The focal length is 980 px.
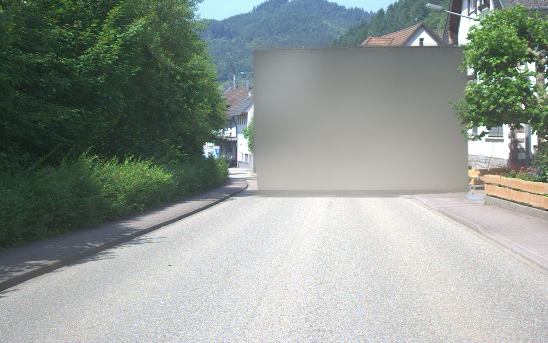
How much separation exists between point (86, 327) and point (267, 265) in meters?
4.94

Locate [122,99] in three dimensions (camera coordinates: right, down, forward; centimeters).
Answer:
(-481, -220, 3144)

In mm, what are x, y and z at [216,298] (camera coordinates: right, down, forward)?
(-625, 1449, 10959)

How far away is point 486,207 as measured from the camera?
2596 centimetres

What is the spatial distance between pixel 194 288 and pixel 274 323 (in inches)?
117

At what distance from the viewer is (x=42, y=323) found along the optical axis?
9.85 m

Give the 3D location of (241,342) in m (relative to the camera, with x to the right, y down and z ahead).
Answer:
(-0.25, 1.44, 8.15)

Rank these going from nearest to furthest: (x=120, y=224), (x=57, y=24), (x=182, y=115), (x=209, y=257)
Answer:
(x=209, y=257), (x=120, y=224), (x=57, y=24), (x=182, y=115)

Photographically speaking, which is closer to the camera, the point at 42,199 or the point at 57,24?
the point at 42,199

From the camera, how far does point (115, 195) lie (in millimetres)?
22527

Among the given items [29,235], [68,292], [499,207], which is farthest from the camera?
[499,207]

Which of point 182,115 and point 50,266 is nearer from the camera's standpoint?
point 50,266

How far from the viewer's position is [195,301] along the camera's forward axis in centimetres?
1073

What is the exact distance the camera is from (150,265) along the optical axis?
49.3ft

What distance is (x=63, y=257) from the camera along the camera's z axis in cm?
1566

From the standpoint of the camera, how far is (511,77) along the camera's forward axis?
34.9 m

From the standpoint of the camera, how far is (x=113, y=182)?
22.8m

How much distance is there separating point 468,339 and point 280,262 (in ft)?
20.5

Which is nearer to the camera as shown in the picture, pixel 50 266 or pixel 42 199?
pixel 50 266

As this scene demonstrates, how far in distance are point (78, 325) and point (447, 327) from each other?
3558 mm

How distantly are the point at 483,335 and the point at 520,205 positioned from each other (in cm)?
1647

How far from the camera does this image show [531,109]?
33960 millimetres

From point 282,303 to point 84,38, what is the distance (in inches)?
877
